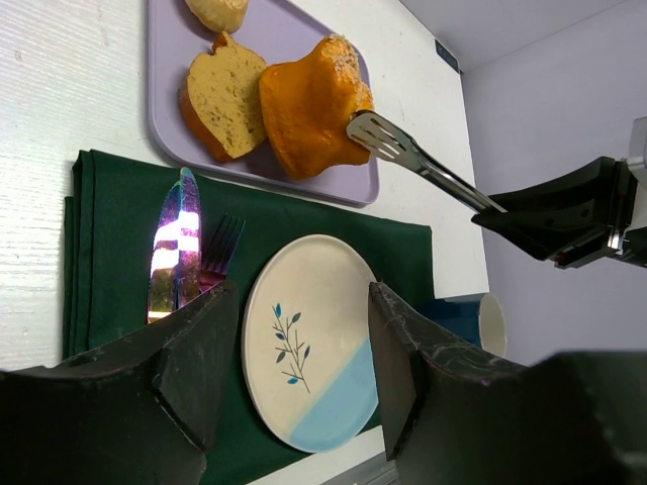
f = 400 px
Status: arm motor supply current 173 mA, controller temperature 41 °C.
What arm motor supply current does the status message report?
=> The reported arm motor supply current is 173 mA.
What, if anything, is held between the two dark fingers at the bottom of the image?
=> Nothing is held between the two dark fingers.
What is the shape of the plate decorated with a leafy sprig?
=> The plate is oval.
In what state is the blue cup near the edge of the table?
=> Lying on its side
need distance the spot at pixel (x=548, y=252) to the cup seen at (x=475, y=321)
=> 10.9 centimetres.
